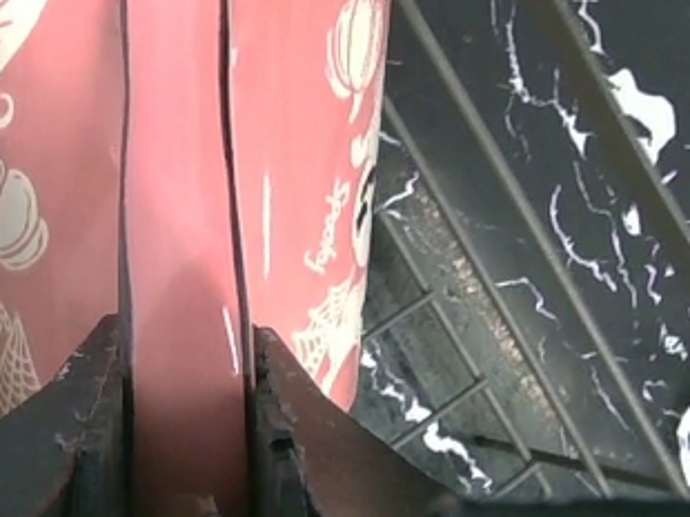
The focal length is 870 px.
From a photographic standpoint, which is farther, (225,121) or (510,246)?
(510,246)

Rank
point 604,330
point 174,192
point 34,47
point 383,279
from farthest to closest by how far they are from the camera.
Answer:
1. point 604,330
2. point 383,279
3. point 34,47
4. point 174,192

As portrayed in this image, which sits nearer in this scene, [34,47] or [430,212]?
[34,47]

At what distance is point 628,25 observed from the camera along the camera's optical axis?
318mm

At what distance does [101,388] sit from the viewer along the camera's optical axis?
0.106 metres

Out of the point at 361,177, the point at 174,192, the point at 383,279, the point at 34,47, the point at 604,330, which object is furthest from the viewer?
the point at 604,330

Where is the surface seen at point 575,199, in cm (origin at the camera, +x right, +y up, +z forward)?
(7.7, 2.0, 30.8)

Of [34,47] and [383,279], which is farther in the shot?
[383,279]

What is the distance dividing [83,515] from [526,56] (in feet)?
0.857

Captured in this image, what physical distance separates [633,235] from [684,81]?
0.059 metres

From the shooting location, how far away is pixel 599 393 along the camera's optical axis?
12.12 inches

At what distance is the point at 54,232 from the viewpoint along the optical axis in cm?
14.4

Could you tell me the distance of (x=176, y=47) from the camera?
0.120m

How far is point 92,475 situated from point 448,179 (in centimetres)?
22.4

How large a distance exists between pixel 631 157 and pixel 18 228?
23.1cm

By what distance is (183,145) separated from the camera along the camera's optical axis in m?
0.116

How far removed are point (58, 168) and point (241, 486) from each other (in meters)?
0.061

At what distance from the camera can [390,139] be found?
286 millimetres

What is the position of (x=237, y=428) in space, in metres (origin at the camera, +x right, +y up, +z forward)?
(-0.014, -0.022, 0.114)

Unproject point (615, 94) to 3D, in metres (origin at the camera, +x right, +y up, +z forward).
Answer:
(0.092, 0.057, 0.315)

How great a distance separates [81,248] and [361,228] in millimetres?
55

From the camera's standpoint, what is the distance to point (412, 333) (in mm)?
286

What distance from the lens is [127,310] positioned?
112mm
